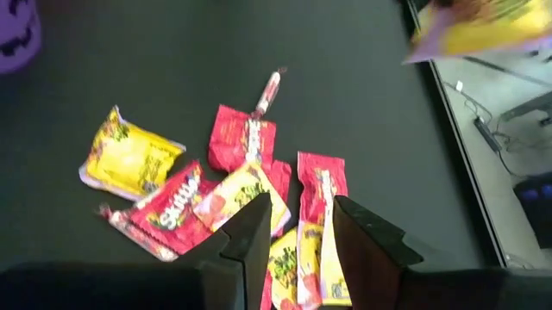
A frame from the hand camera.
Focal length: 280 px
Judging by the wrist camera, the tool tip reaches alignment with the yellow packet at (282, 257) by moving down.
The side-to-side move that centers the gripper on the yellow packet at (282, 257) is 0.7 cm to the left.
The depth at the yellow packet at (282, 257) is 28.2 cm.
